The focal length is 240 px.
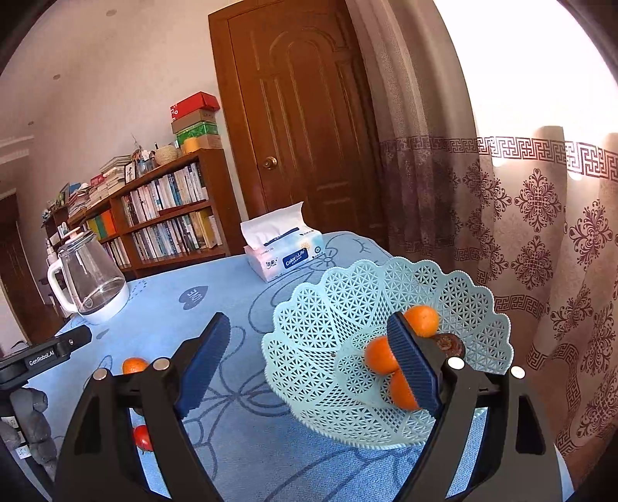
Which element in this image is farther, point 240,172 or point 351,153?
point 240,172

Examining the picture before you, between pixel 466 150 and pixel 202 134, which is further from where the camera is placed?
pixel 202 134

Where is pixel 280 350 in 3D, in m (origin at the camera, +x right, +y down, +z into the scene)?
(-0.023, 0.085, 0.195)

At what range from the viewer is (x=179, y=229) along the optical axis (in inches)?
48.73

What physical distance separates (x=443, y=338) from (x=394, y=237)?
908mm

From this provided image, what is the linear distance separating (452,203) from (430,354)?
2.720 feet

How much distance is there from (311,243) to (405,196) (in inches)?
22.94

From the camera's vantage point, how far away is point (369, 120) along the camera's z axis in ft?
3.49

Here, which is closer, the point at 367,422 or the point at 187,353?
the point at 187,353

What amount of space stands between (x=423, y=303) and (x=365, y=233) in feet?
3.54

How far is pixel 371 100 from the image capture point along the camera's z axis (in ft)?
3.34

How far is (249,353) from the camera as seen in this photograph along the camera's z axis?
0.817 feet

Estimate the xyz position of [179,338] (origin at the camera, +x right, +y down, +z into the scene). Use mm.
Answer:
(-182, 122, 289)

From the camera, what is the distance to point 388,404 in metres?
0.16

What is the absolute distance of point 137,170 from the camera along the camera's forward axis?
1101 mm

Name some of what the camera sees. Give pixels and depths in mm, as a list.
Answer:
- pale green lattice basket (317, 348): 224 mm

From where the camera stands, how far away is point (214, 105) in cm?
105.5

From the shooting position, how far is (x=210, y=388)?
0.677 ft
